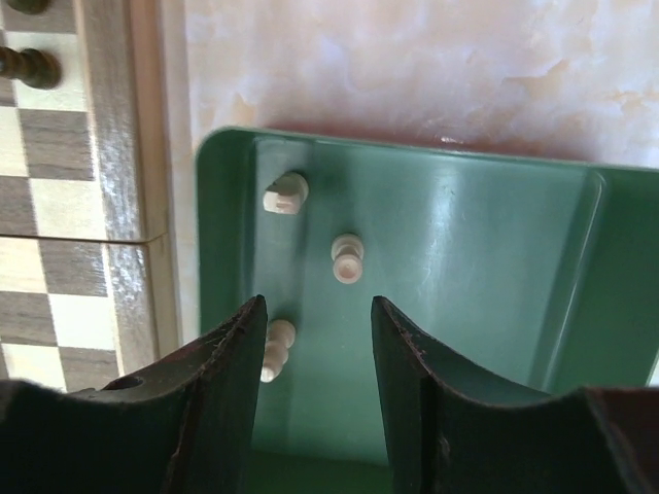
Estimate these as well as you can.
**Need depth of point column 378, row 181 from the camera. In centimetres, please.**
19.8 cm

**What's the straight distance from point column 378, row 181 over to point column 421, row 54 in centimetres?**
6.0 cm

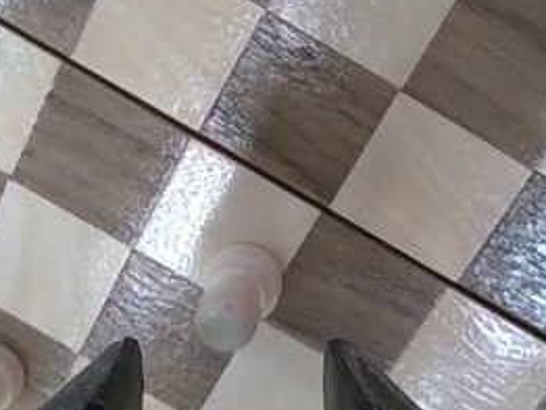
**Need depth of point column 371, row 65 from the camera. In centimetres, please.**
16.1 cm

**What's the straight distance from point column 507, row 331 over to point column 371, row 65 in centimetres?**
6.2 cm

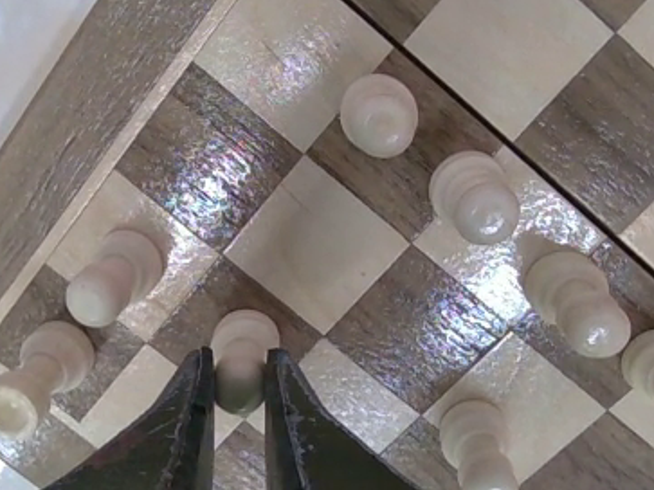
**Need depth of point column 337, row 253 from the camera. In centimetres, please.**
15.9 cm

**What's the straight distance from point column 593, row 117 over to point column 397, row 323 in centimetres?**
6.0 cm

